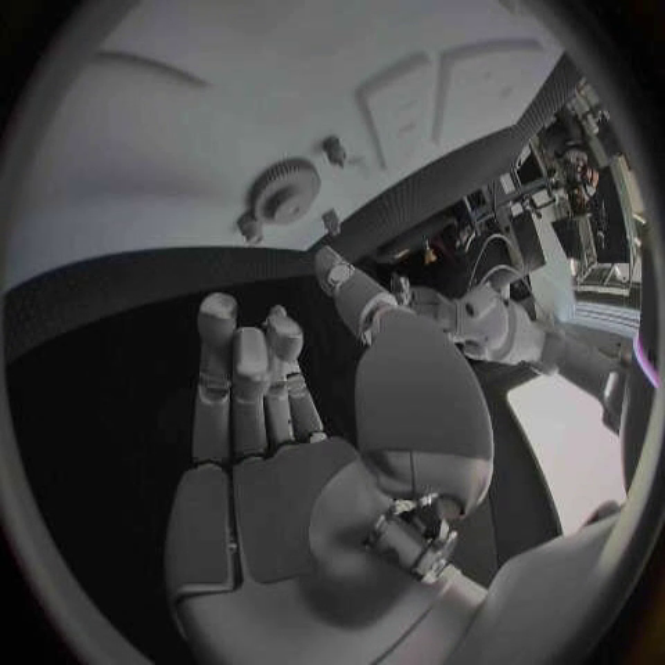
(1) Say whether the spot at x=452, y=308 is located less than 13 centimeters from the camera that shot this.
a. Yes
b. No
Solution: b. No
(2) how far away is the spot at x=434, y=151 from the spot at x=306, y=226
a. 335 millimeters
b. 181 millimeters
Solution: b. 181 millimeters
